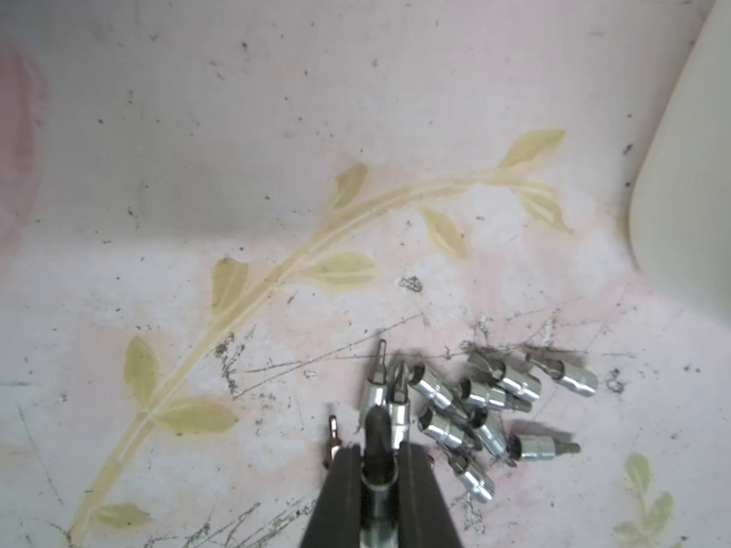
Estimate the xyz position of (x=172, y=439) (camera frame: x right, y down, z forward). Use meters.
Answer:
(-0.075, 0.060, 0.167)

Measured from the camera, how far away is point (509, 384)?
0.172m

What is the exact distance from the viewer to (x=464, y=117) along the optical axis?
0.150 m

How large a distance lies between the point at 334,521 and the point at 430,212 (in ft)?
0.358

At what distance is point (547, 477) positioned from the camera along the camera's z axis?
199 mm

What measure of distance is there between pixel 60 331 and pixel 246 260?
0.227 feet

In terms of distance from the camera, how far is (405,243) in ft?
0.525

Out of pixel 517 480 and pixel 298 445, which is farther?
pixel 517 480

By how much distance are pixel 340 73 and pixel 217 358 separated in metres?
0.110

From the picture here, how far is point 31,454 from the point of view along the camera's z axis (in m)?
0.161

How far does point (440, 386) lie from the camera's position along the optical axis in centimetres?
16.8

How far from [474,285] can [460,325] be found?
1.7 centimetres

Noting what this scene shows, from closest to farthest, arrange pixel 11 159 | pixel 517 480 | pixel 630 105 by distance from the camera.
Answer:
pixel 11 159
pixel 630 105
pixel 517 480

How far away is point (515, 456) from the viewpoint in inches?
7.29

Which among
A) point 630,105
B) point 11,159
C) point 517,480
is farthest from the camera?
point 517,480

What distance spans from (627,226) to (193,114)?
17.9 cm

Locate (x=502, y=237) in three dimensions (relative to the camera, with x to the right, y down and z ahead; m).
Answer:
(0.056, -0.014, 0.165)

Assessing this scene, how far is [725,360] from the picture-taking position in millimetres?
197

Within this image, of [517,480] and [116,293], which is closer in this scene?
[116,293]

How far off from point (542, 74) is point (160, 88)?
0.139m

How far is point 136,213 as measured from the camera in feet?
0.473

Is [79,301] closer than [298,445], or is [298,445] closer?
[79,301]

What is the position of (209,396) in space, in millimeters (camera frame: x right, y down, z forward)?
(-61, 44, 165)
